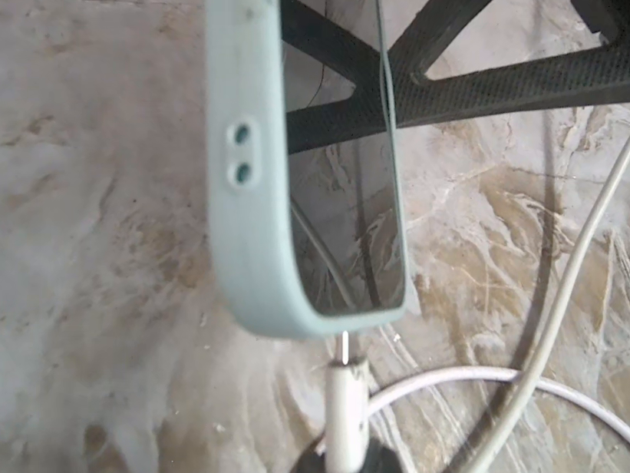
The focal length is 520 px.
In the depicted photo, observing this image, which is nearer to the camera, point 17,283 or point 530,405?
point 17,283

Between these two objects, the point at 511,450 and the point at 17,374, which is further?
the point at 511,450

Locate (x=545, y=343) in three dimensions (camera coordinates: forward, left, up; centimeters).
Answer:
(19.2, -8.7, -3.7)

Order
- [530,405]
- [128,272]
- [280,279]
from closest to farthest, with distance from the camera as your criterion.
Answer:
[280,279], [128,272], [530,405]

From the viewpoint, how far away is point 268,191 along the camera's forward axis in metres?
0.062

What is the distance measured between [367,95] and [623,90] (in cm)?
6.0

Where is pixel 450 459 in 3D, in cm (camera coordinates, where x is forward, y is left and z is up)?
(16.1, -4.2, -6.3)

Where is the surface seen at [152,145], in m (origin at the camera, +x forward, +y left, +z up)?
(0.171, 0.053, 0.028)

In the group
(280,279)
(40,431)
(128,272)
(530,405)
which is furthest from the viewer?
(530,405)

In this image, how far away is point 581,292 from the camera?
209mm

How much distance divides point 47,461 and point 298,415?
0.061 metres

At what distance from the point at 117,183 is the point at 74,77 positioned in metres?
0.039

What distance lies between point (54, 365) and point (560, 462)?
15.6cm

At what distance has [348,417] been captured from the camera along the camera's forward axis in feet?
0.286

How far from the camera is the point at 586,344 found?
0.653ft

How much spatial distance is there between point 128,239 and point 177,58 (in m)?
0.069

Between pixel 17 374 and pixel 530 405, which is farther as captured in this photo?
pixel 530 405

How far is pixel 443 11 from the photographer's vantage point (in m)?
0.130

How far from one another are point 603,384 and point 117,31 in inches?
8.53

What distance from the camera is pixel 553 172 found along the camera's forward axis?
0.236 metres

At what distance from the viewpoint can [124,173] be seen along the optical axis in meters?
0.164

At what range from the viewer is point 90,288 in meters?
0.147

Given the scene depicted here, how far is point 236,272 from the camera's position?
65 millimetres
